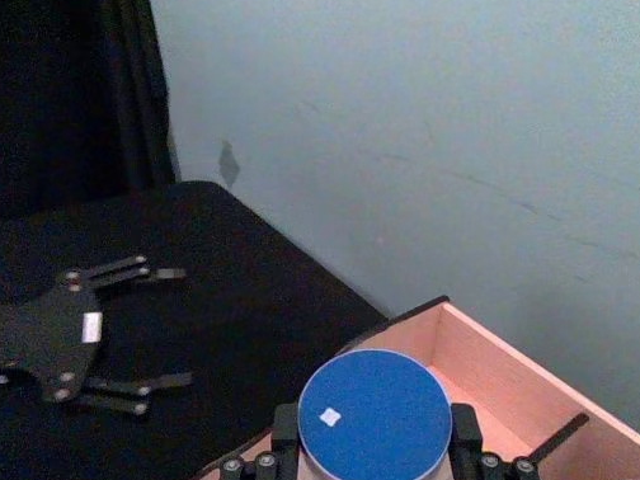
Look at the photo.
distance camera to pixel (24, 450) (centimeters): 38
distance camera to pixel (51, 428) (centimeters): 40
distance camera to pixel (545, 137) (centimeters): 33
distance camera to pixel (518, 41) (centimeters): 32
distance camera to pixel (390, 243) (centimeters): 50
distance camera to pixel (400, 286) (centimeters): 50
